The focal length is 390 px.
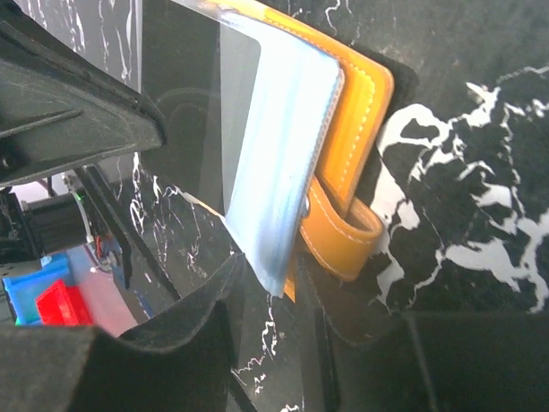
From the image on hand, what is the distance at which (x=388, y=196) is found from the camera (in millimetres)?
116

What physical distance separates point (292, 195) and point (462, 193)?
5.1 cm

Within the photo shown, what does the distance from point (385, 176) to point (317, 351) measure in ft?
0.197

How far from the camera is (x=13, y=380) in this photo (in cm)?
3.0

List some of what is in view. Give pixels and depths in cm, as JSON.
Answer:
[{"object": "pale blue sleeve", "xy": [279, 144], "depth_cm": 12.7}]

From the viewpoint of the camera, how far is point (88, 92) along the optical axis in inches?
6.42

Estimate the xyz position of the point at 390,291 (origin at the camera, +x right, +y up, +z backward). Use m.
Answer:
(0.038, -0.028, -0.126)

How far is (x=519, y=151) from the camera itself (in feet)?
0.276

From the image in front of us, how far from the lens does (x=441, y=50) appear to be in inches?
3.60

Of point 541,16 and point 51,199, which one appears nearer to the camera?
point 541,16

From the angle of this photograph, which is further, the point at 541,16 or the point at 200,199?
the point at 200,199

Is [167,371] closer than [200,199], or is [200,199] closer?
[167,371]

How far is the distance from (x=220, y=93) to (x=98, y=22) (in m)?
0.175

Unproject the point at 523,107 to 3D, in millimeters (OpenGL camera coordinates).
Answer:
(53, 21, -81)

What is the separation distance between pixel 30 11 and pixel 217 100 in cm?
39.3

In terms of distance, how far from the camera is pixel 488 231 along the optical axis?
0.095 metres

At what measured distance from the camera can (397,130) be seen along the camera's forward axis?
10.7 cm

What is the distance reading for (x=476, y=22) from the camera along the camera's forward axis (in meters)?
0.084
